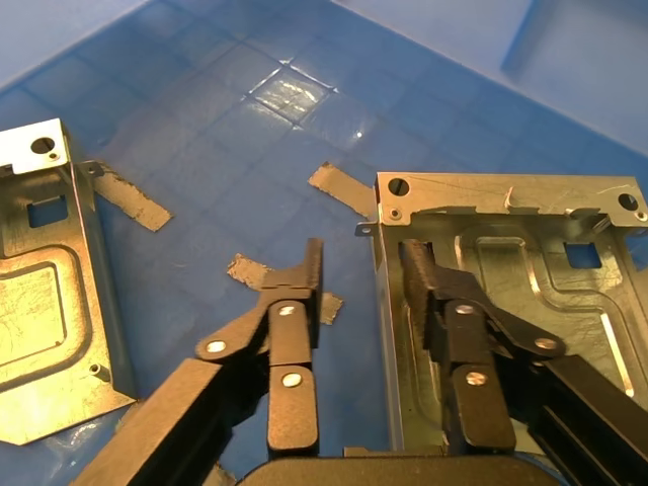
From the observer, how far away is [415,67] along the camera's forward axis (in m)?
0.282

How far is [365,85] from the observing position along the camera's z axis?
0.272 metres

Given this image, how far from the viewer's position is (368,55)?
285 mm

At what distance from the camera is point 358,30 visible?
29.6 cm

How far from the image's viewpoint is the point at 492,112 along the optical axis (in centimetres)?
26.8
